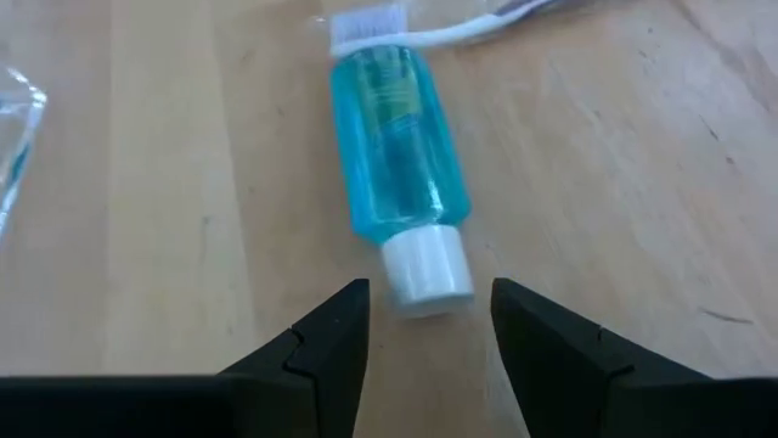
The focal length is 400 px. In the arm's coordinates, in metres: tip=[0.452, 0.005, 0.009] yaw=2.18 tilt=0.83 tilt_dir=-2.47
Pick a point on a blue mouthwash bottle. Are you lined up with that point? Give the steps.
Blue mouthwash bottle: pixel (409, 201)
Spot straight below the gripper: (428, 291)
Gap right in the image ≈ -0.004 m
Gap up in the image ≈ 0.022 m
Image right, in the arm's axes = (cos(yaw), sin(yaw)) = (cos(2.18), sin(2.18)) = (-0.572, 0.820)
Image up, in the arm's axes = (-sin(yaw), cos(yaw)) = (-0.820, -0.572)
Move = gap right × image right + gap up × image up = -0.004 × (-0.572, 0.820) + 0.022 × (-0.820, -0.572) = (-0.016, -0.016) m
Goal = tip + move = (0.452, 0.005) + (-0.016, -0.016) = (0.436, -0.011) m
Length of the move = √((-0.016)² + (-0.016)²) = 0.023 m
Lined up (within 0.02 m)? 0.023 ≥ 0.02, so no
